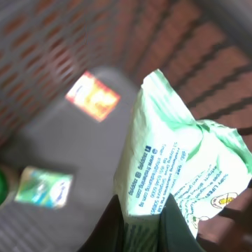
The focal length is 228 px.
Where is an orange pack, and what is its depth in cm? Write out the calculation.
Location: (92, 96)
Edges: (82, 111), (103, 83)
Size in pixels = sqrt((103 - 82)^2 + (111 - 83)^2) = 35 px
Physical size: about 6.4 cm
Depth = focal length * physical size / size in pixels = 228 * 6.4 / 35 = 41.7 cm
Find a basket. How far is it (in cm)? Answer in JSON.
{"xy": [241, 76], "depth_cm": 24.1}
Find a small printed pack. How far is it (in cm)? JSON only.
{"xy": [46, 189], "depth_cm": 36.3}
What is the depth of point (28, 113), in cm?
35.3
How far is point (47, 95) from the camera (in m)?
0.354
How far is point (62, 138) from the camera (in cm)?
39.9
